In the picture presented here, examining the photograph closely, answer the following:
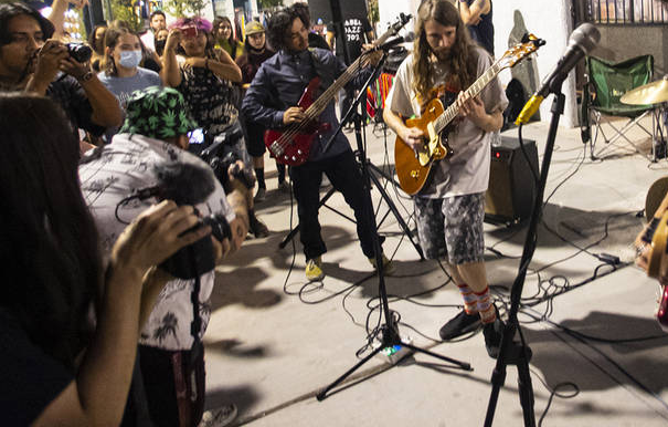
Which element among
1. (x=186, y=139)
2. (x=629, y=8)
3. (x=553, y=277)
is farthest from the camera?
(x=629, y=8)

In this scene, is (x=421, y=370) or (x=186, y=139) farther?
(x=421, y=370)

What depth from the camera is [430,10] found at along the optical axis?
3.22 metres

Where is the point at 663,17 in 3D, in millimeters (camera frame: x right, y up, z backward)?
(5129, 3038, -8503)

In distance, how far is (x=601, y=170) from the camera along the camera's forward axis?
6.22 metres

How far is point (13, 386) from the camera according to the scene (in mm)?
1148

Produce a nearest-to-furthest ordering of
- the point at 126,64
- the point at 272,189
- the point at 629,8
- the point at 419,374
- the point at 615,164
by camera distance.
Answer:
the point at 419,374 → the point at 126,64 → the point at 615,164 → the point at 272,189 → the point at 629,8

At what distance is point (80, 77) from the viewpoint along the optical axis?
312 centimetres

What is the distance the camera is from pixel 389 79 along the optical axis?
8.22 metres

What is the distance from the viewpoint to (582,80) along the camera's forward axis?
347 inches

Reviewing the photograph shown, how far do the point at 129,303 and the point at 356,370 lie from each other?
2395 millimetres

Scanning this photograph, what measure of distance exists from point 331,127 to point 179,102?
1.60 m

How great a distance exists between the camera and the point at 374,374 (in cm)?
350

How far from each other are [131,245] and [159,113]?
1678 mm

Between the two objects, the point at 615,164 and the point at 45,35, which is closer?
the point at 45,35

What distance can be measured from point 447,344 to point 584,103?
425 cm

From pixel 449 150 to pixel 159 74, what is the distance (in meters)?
3.17

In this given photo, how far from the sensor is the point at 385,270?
472 cm

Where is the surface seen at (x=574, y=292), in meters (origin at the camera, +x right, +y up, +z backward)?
(1.63, -0.52, -3.96)

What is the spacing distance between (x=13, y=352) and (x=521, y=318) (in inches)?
128

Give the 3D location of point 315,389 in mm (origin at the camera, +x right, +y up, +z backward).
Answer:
(-79, -944, -3491)

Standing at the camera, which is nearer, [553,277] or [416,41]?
[416,41]

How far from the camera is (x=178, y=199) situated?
1.58 meters
